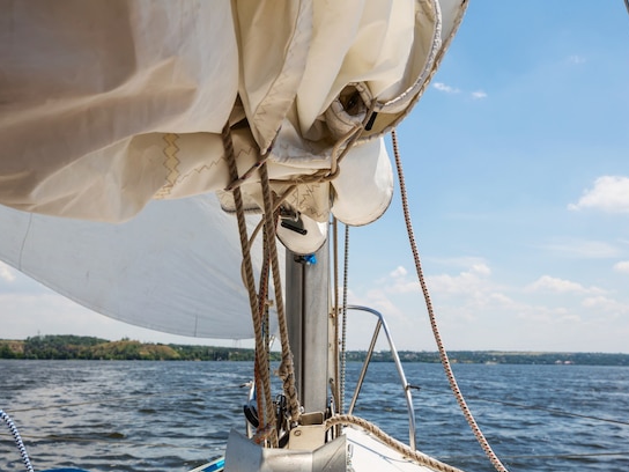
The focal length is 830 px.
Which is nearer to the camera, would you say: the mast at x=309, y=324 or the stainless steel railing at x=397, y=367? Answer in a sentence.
Pretty sure it's the mast.
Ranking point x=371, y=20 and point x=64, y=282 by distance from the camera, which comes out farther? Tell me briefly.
Point x=64, y=282, by depth.
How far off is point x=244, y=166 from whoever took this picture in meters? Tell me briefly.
Somewhere near 1.51m.
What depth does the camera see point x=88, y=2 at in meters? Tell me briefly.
Close to 1.19m.
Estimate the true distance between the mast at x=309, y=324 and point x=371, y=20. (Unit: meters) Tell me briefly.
Just about 1.06m.
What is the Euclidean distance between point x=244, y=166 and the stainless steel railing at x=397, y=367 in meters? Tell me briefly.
About 1.72m, straight-line.
